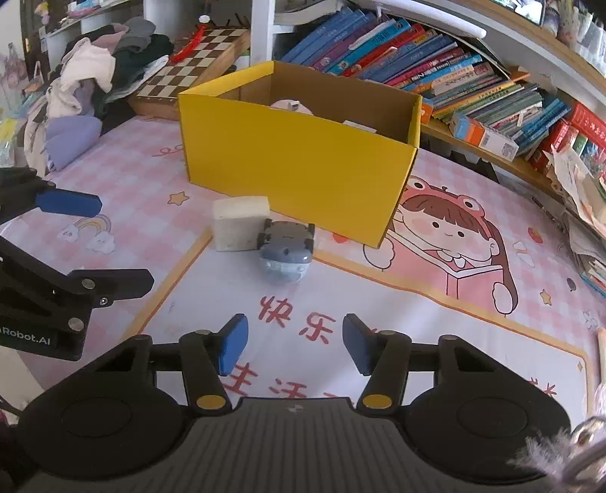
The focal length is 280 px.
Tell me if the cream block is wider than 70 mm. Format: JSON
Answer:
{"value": false}
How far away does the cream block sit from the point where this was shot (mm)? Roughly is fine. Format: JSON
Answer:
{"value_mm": 244}
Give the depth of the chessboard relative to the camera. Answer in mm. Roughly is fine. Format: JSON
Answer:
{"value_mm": 452}
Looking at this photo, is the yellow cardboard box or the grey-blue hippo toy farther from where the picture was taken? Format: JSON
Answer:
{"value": "yellow cardboard box"}
